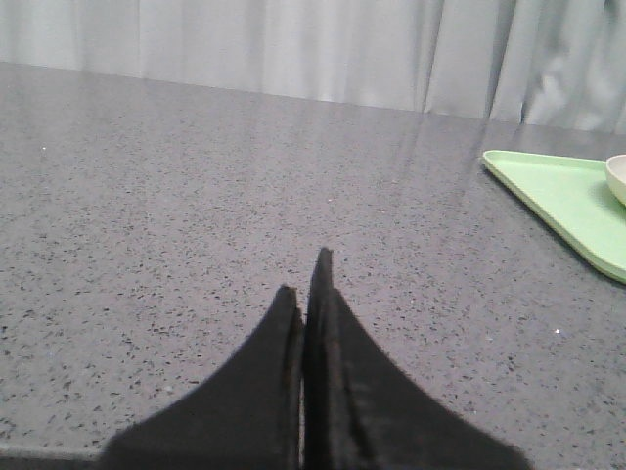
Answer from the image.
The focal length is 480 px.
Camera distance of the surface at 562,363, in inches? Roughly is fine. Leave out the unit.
10

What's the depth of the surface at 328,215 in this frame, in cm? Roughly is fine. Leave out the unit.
37

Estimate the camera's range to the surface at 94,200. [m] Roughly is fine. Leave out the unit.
0.35

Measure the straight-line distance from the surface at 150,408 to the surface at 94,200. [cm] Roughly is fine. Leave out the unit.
20

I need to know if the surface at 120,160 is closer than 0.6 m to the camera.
yes

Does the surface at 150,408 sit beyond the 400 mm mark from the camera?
no

